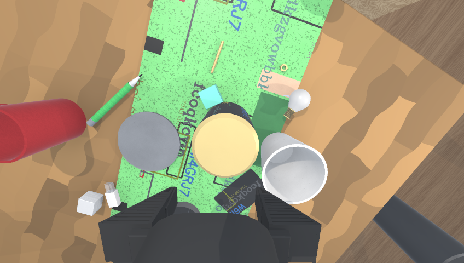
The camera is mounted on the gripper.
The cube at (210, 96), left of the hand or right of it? Easy: left.
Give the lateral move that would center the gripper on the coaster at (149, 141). 12 cm left or so.
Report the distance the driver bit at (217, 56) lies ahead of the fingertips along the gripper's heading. About 17 cm along the axis.
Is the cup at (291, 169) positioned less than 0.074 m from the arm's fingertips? No.
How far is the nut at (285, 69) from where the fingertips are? Around 22 cm, I'd say.
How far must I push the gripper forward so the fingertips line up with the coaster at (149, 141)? That'd be 17 cm.
